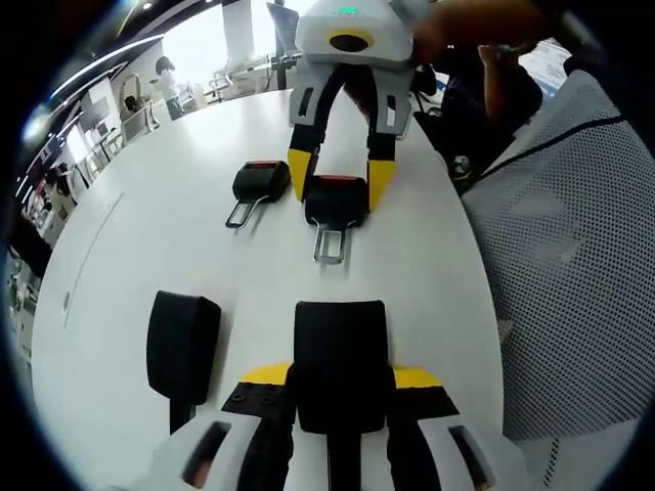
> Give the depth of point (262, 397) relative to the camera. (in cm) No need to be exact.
It's 7 cm away.
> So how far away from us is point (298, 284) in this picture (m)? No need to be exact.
Estimated at 0.15 m.
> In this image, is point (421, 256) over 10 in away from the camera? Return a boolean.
false
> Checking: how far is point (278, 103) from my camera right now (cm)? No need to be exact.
I'd say 38 cm.
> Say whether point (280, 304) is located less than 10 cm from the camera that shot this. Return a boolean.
false
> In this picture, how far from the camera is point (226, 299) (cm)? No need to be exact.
Around 15 cm.
